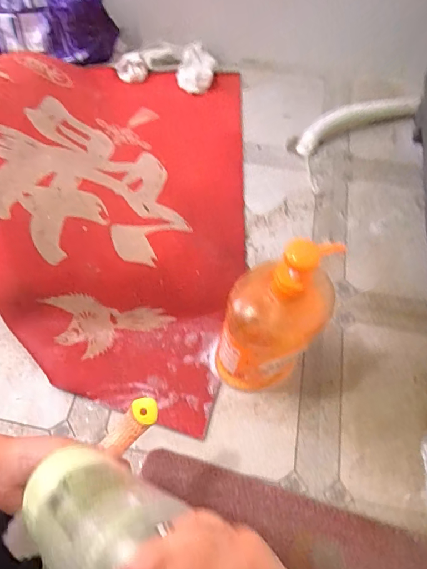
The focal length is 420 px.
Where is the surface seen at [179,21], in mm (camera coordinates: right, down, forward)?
(-83, -626, 1001)

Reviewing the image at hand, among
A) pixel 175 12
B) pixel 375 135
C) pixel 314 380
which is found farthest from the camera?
pixel 175 12

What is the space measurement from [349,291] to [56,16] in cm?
79.1

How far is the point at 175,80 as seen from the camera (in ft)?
2.926

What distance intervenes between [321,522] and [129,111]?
77.3 cm

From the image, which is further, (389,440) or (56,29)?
(56,29)

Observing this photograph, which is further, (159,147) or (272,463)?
(159,147)

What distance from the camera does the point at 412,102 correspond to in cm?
86.6

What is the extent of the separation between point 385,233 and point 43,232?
560 millimetres

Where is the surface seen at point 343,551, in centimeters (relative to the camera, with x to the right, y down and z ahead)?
(14.8, 30.6, 48.6)

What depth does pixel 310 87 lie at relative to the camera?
953mm

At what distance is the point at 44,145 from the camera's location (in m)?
0.574

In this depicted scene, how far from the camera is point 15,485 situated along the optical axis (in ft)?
1.110

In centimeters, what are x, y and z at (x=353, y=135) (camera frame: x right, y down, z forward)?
(28.0, -29.8, 86.2)

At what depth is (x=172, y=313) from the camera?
620 mm

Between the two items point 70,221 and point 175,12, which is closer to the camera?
point 70,221

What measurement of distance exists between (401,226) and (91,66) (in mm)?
726

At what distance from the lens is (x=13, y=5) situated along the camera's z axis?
2.808 feet

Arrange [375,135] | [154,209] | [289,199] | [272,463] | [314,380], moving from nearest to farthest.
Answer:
[272,463], [314,380], [154,209], [289,199], [375,135]

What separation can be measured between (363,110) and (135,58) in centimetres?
48.2

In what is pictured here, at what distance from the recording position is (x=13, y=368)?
57.6cm

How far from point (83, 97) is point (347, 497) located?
31.53 inches

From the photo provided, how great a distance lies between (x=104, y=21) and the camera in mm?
864
